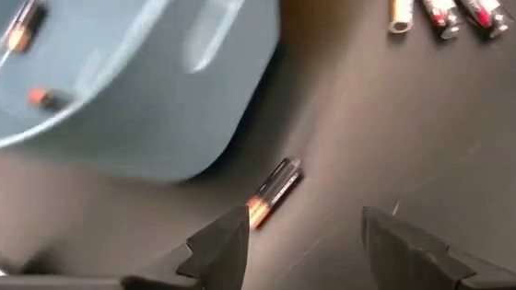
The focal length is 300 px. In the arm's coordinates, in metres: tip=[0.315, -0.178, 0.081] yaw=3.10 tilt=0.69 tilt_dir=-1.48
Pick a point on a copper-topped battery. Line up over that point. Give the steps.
Copper-topped battery: at (29, 18)
Spot straight below the gripper: (308, 243)
Offset right in the picture ~ -0.252 m
Offset up in the picture ~ 0.204 m
Picture right, in the arm's axes = (cos(yaw), sin(yaw)) = (cos(3.10), sin(3.10)) = (-0.999, 0.042)
Picture up, in the arm's axes = (-sin(yaw), cos(yaw)) = (-0.042, -0.999)
Move = offset right * picture right + offset up * picture up = -0.252 * (-0.999, 0.042) + 0.204 * (-0.042, -0.999) = (0.243, -0.214) m
Goal = tip + move = (0.315, -0.178) + (0.243, -0.214) = (0.558, -0.392) m
Length of the move = sqrt(0.243**2 + (-0.214)**2) = 0.324 m
Lined up before moving (within 0.02 m)? 0.324 >= 0.02, so no
